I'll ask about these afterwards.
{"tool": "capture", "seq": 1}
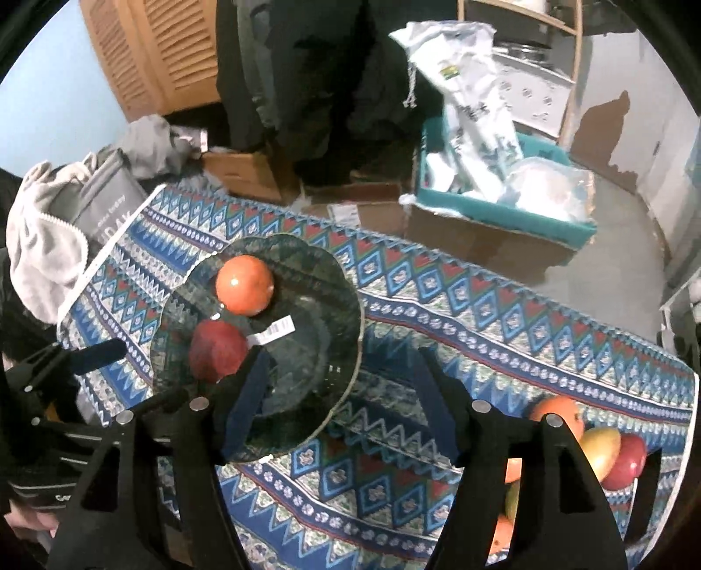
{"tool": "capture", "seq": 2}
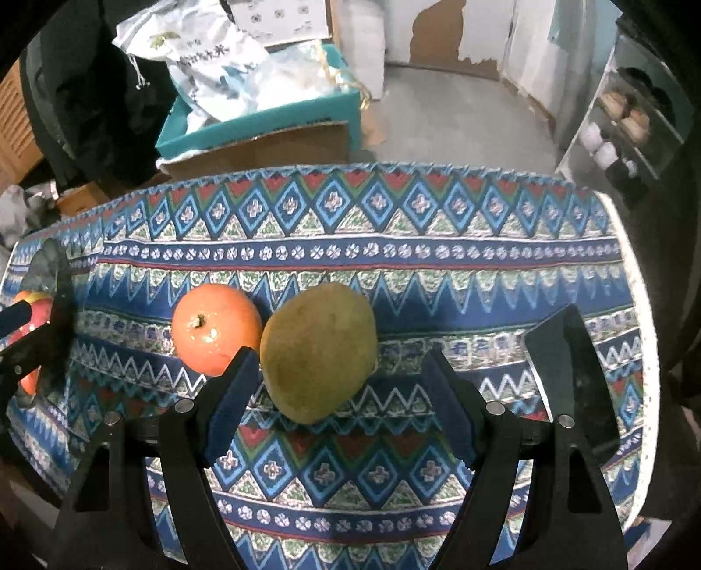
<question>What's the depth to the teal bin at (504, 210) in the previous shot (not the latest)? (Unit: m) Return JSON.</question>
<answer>{"result_m": 0.357}</answer>
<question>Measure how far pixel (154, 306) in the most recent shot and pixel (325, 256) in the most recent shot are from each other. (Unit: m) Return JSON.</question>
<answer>{"result_m": 0.157}</answer>
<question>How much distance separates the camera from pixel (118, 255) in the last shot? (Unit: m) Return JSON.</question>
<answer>{"result_m": 0.206}</answer>
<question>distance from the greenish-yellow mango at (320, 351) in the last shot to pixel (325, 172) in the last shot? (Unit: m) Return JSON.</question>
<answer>{"result_m": 0.159}</answer>
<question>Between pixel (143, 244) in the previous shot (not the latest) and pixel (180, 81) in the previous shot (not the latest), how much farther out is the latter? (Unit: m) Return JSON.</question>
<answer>{"result_m": 0.141}</answer>
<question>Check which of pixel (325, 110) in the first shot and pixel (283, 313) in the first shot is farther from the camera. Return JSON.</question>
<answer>{"result": "pixel (325, 110) in the first shot"}</answer>
